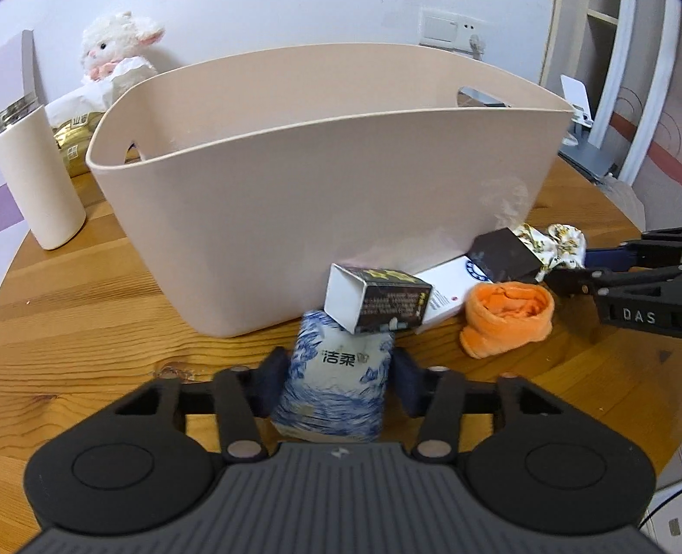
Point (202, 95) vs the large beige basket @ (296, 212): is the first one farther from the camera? Yes.
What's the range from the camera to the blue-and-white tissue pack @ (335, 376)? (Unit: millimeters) 134
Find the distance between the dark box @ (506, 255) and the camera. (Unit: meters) 0.181
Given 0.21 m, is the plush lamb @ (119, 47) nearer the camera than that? No.
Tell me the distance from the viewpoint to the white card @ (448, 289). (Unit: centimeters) 18.3
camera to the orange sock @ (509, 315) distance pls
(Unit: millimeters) 162
